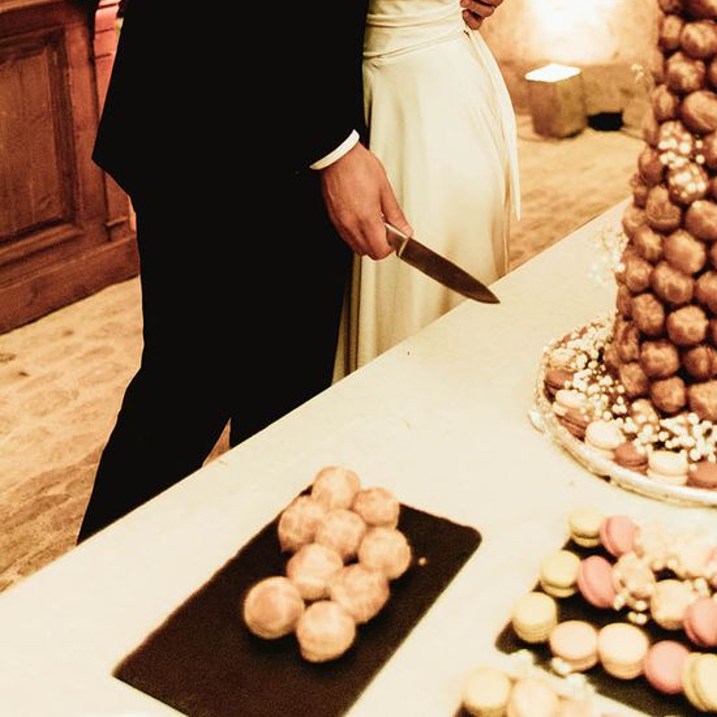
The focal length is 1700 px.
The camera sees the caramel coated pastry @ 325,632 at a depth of 4.9 feet.
